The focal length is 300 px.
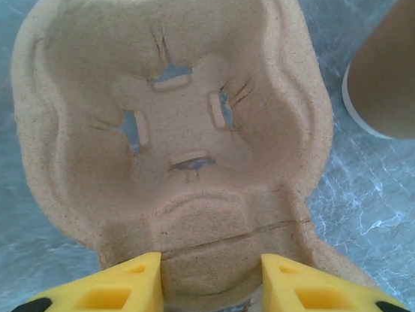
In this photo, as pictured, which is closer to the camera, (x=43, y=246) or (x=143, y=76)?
(x=143, y=76)

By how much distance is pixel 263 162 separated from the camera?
0.113 meters

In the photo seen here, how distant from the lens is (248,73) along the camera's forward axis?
11.6cm

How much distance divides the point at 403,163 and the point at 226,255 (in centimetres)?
14.7

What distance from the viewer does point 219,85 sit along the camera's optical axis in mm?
139

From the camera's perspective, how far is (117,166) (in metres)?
0.126

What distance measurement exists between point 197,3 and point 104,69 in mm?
48

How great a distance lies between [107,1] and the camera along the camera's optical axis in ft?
0.349

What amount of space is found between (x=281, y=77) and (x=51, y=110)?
79 mm

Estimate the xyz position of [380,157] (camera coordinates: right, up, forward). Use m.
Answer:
(0.106, -0.001, 0.179)

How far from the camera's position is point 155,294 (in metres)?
0.079

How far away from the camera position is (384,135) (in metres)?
0.171

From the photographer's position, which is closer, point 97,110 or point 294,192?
point 294,192

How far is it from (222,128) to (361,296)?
9.0cm

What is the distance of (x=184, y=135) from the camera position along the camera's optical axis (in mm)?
140

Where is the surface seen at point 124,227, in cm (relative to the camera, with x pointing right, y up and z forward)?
(-2.8, -2.4, 9.8)

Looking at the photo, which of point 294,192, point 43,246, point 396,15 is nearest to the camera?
point 294,192
